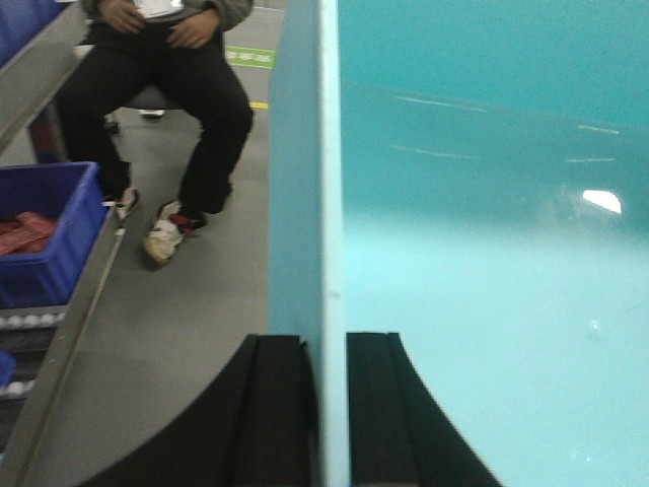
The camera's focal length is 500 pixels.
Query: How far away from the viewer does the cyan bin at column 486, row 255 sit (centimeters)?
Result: It's 23.5 cm away.
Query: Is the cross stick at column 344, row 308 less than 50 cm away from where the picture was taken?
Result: No cross stick in view, so I can't say.
